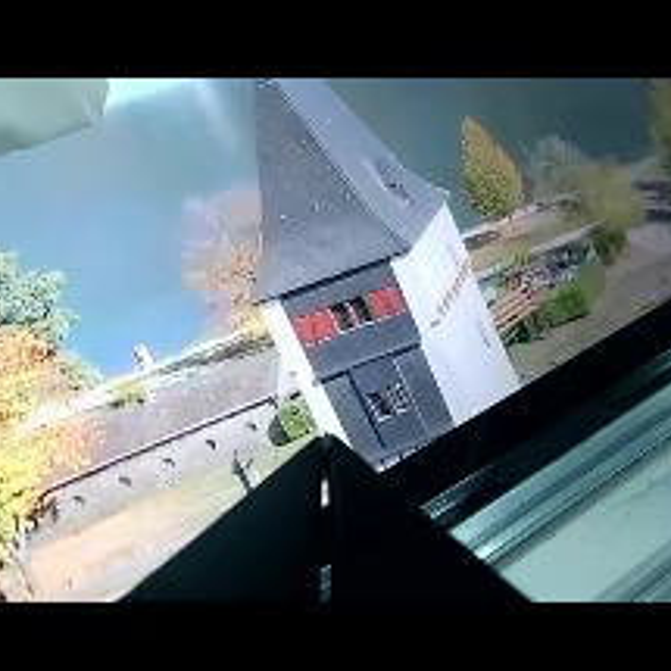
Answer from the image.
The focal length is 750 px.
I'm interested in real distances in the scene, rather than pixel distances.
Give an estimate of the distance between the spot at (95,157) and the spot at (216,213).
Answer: 77 millimetres
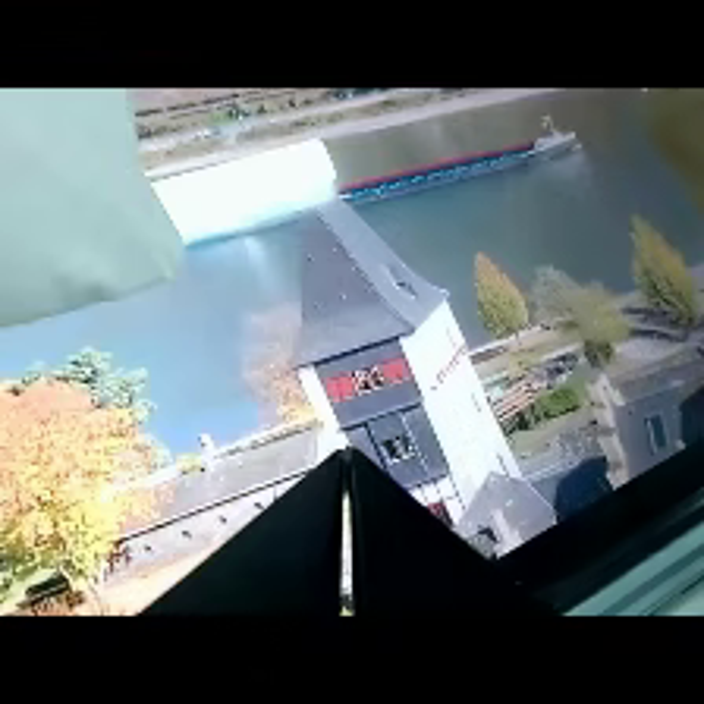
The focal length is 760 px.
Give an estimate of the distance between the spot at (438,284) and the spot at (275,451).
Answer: 180 millimetres
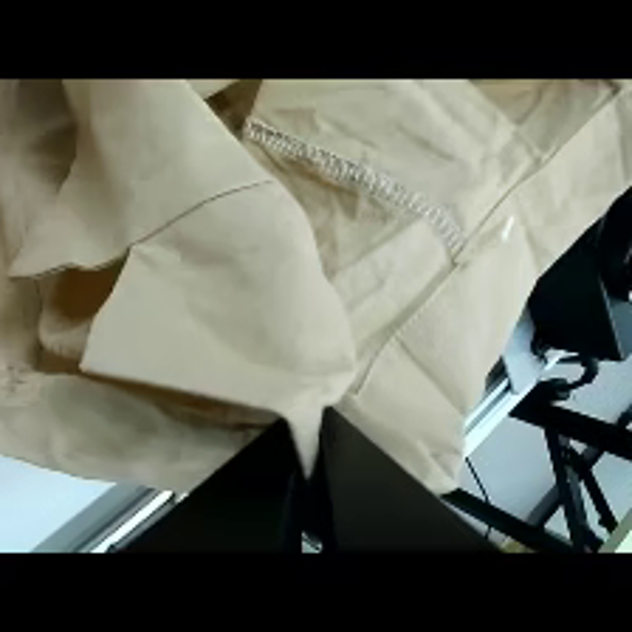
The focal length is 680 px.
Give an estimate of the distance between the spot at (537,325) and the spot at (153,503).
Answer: 363 millimetres
